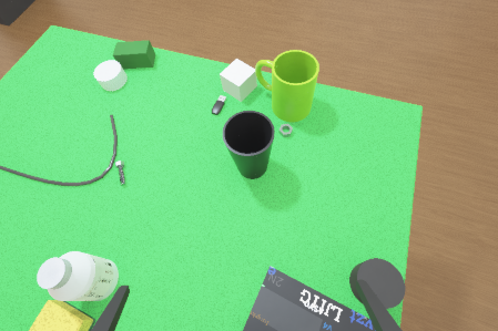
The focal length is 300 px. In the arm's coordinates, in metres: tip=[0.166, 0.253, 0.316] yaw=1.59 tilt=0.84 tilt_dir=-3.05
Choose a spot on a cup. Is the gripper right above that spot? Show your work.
Cup: pixel (250, 140)
Spot straight below the gripper: (260, 296)
Offset right in the image ≈ -0.001 m
Offset up in the image ≈ 0.204 m
Image right, in the arm's axes = (cos(yaw), sin(yaw)) = (cos(1.59), sin(1.59)) = (-0.019, 1.000)
Image up, in the arm's axes = (-sin(yaw), cos(yaw)) = (-1.000, -0.019)
Move = offset right · image right + offset up · image up = -0.001 · (-0.019, 1.000) + 0.204 · (-1.000, -0.019) = (-0.204, -0.005) m
Target = tip + move = (0.166, 0.253) + (-0.204, -0.005) = (-0.038, 0.248) m
Length of the move = √((-0.204)² + (-0.005)²) = 0.204 m
Lined up (within 0.02 m)? 0.204 ≥ 0.02, so no
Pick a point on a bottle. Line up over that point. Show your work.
Bottle: pixel (78, 277)
Spot straight below the gripper: (260, 296)
Offset right in the image ≈ -0.197 m
Offset up in the image ≈ 0.022 m
Image right, in the arm's axes = (cos(yaw), sin(yaw)) = (cos(1.59), sin(1.59)) = (-0.019, 1.000)
Image up, in the arm's axes = (-sin(yaw), cos(yaw)) = (-1.000, -0.019)
Move = offset right · image right + offset up · image up = -0.197 · (-0.019, 1.000) + 0.022 · (-1.000, -0.019) = (-0.018, -0.197) m
Target = tip + move = (0.166, 0.253) + (-0.018, -0.197) = (0.148, 0.056) m
Length of the move = √((-0.018)² + (-0.197)²) = 0.198 m
Lined up to begin with (within 0.02 m)? 0.198 ≥ 0.02, so no
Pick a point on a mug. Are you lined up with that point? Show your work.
Mug: pixel (286, 94)
Spot straight below the gripper: (260, 296)
Offset right in the image ≈ 0.057 m
Offset up in the image ≈ 0.257 m
Image right, in the arm's axes = (cos(yaw), sin(yaw)) = (cos(1.59), sin(1.59)) = (-0.019, 1.000)
Image up, in the arm's axes = (-sin(yaw), cos(yaw)) = (-1.000, -0.019)
Move = offset right · image right + offset up · image up = 0.057 · (-0.019, 1.000) + 0.257 · (-1.000, -0.019) = (-0.258, 0.052) m
Target = tip + move = (0.166, 0.253) + (-0.258, 0.052) = (-0.092, 0.305) m
Length of the move = √((-0.258)² + 0.052²) = 0.263 m
Lined up (within 0.02 m)? 0.263 ≥ 0.02, so no
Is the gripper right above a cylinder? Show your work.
Cylinder: pixel (379, 281)
Spot straight below the gripper: (260, 296)
Offset right in the image ≈ 0.137 m
Offset up in the image ≈ 0.012 m
Image right, in the arm's axes = (cos(yaw), sin(yaw)) = (cos(1.59), sin(1.59)) = (-0.019, 1.000)
Image up, in the arm's axes = (-sin(yaw), cos(yaw)) = (-1.000, -0.019)
Move = offset right · image right + offset up · image up = 0.137 · (-0.019, 1.000) + 0.012 · (-1.000, -0.019) = (-0.015, 0.137) m
Target = tip + move = (0.166, 0.253) + (-0.015, 0.137) = (0.151, 0.390) m
Length of the move = √((-0.015)² + 0.137²) = 0.138 m
Lined up (within 0.02 m)? 0.138 ≥ 0.02, so no
